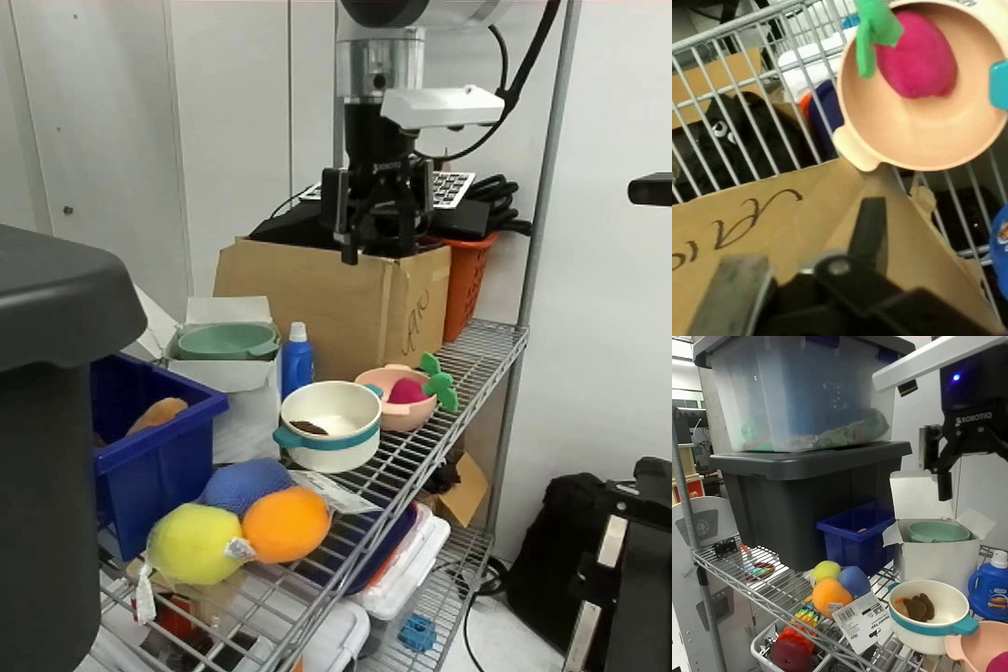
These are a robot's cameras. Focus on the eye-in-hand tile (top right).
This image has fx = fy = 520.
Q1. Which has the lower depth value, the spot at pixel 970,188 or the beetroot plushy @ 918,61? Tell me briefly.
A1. That would be the beetroot plushy @ 918,61.

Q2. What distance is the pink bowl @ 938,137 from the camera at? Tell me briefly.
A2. 37.8 cm or so.

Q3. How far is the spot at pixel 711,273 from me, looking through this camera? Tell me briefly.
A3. Its depth is about 32.0 cm.

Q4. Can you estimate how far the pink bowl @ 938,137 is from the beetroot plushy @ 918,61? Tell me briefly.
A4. Just about 7.4 cm.

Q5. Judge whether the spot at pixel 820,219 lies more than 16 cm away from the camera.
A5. yes

